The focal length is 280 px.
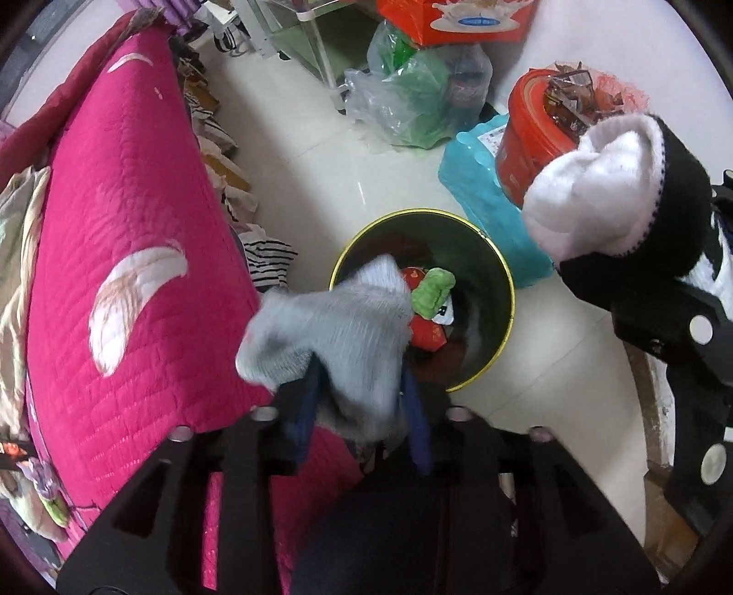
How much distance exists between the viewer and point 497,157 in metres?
0.41

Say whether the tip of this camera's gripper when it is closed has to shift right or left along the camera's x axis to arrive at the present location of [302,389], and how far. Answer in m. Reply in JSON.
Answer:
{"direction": "left", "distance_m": 0.018}

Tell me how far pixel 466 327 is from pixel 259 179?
608 mm

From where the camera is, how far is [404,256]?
536 millimetres

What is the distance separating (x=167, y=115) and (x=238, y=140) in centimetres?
40.2

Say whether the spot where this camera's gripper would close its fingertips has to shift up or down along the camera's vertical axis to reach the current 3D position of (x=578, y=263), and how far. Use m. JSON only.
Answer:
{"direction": "up", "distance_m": 0.042}

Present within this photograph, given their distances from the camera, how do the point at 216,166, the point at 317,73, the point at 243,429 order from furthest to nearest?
the point at 317,73 > the point at 216,166 > the point at 243,429

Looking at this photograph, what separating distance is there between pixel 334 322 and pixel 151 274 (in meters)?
0.19

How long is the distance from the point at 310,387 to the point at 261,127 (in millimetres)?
840

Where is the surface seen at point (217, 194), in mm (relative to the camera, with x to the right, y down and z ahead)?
(-265, -181, 459)

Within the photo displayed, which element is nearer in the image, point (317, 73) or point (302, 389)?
point (302, 389)

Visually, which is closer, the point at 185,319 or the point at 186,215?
the point at 185,319

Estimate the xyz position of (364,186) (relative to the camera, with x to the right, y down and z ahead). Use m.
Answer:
(0.012, -0.243, 0.627)

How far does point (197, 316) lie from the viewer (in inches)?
8.43

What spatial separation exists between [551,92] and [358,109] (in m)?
0.47

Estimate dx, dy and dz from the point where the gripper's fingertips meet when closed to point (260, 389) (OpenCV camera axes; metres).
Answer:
(-0.091, 0.056, 0.108)

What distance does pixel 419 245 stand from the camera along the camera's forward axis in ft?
1.58

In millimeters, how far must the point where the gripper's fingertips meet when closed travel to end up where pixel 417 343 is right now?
425

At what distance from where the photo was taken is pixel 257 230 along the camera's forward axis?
0.45 m

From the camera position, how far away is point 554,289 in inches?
21.28

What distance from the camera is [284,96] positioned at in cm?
70.6

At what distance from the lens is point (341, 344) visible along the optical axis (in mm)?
93

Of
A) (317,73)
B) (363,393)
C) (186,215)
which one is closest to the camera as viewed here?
(363,393)

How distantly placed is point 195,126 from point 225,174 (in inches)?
6.24

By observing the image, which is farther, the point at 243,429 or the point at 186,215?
the point at 186,215

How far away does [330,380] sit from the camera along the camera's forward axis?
9.6 centimetres

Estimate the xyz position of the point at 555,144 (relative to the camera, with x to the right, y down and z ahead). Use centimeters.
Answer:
(23.2, -17.4, 24.0)
